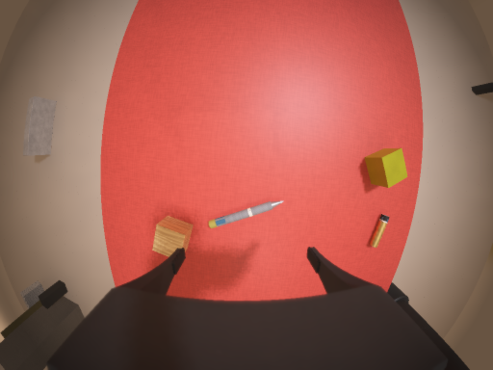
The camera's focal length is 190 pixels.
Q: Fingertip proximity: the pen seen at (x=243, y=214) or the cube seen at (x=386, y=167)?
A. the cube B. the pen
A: B.
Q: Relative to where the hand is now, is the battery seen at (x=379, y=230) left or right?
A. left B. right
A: B.
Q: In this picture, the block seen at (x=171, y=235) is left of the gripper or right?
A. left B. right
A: A.
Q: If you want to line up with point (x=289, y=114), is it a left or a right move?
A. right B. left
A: A.
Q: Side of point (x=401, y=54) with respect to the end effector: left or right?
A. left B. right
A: B.
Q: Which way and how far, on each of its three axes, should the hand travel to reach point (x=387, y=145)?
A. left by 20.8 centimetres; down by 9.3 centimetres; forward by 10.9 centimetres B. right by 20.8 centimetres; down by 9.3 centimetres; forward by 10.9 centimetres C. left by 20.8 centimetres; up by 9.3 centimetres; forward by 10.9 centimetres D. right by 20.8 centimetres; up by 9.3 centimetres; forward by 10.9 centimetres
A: D.
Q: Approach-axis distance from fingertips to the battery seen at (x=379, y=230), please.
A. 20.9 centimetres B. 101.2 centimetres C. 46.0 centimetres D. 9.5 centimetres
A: D.
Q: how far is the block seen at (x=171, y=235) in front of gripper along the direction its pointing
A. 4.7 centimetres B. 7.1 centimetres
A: B.
